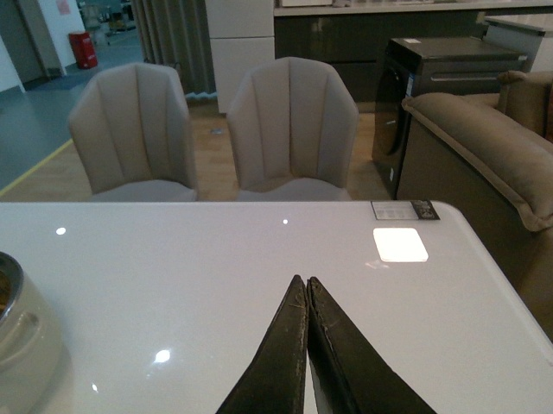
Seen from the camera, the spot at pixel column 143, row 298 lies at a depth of 0.57 m.
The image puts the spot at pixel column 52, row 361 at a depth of 0.42 m.
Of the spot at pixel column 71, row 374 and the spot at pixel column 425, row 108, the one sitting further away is the spot at pixel column 425, row 108.
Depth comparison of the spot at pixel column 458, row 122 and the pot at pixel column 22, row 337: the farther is the spot at pixel column 458, row 122.
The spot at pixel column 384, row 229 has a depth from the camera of 0.72 m.
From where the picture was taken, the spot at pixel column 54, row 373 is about 0.45 m away.
